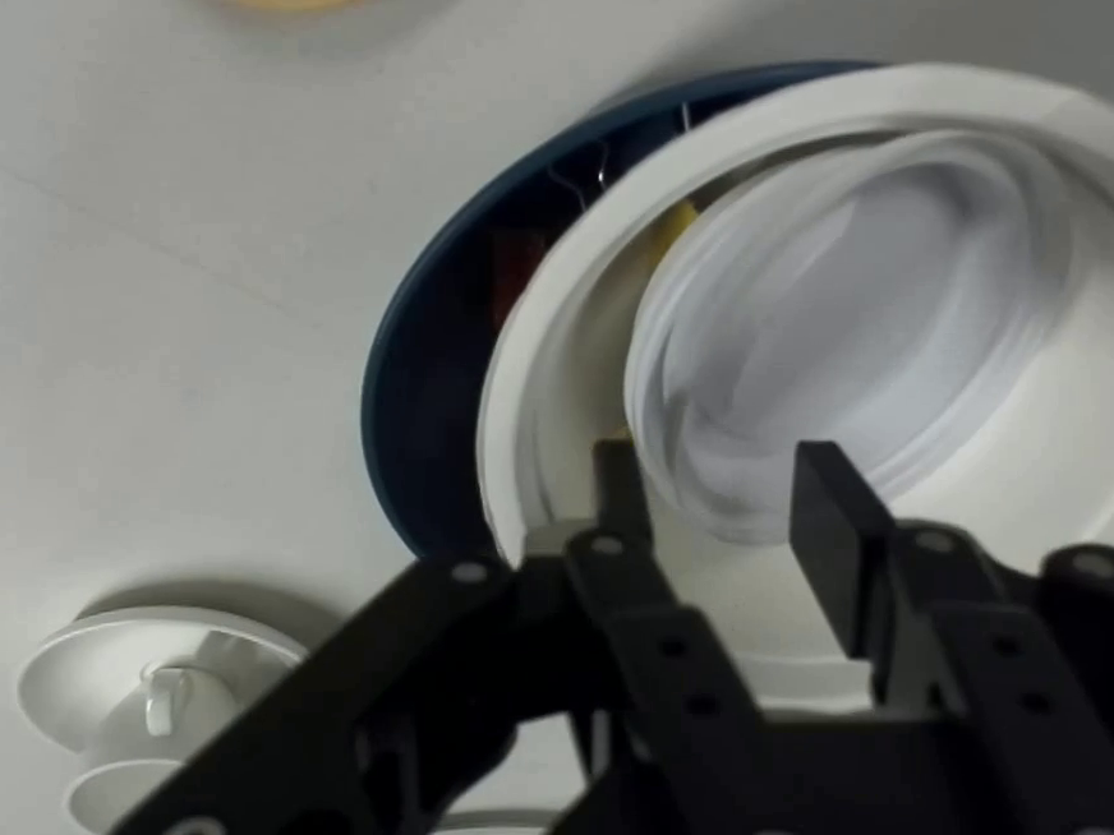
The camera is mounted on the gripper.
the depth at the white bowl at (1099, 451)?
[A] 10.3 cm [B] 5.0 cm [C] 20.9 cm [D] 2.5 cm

C

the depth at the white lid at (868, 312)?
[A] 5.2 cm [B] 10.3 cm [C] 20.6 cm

C

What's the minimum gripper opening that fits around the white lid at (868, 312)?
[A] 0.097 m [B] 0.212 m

A

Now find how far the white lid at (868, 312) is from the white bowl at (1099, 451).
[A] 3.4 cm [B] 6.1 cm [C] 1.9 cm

B

